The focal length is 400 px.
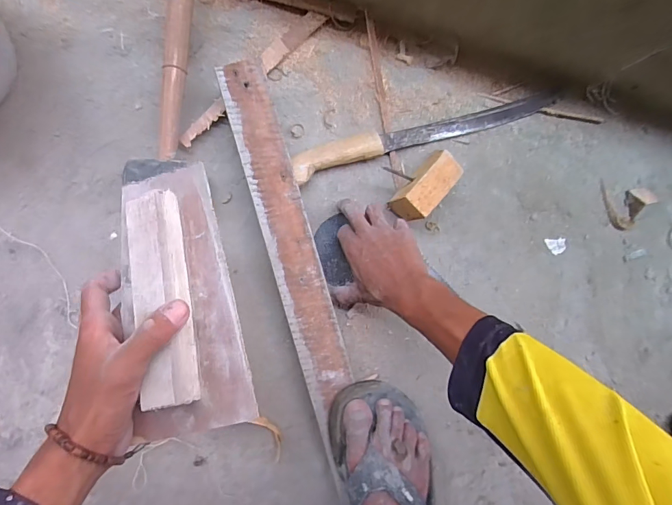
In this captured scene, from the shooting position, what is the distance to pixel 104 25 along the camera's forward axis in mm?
496

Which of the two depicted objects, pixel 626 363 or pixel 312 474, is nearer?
pixel 312 474

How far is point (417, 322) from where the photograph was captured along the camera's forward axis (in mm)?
398

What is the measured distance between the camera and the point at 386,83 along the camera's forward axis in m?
0.563

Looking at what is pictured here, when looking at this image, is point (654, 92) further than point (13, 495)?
Yes

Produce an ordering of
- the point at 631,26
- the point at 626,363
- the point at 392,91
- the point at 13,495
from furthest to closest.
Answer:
the point at 626,363, the point at 392,91, the point at 631,26, the point at 13,495

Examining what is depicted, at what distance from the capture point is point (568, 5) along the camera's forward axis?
466mm

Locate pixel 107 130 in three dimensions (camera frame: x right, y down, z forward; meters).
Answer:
(-0.298, -0.159, 0.494)

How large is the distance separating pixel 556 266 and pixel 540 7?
337mm

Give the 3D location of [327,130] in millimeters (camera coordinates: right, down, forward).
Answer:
(-13, -168, 548)

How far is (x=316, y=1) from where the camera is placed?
539 millimetres

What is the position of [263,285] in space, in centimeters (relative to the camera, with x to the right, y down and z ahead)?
(-9.9, 4.4, 52.7)

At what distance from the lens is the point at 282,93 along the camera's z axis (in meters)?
0.539

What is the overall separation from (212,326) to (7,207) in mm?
364

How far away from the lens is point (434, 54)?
59.4 centimetres

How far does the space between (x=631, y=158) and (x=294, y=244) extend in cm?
53.6

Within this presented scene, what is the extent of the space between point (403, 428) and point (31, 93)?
61.5 cm

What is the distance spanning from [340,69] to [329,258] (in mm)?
262

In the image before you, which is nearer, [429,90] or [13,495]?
[13,495]

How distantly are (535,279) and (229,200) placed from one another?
448mm

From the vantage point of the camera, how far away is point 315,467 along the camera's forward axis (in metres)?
0.522

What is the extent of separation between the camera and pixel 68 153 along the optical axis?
1.580ft

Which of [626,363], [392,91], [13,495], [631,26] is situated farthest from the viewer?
[626,363]
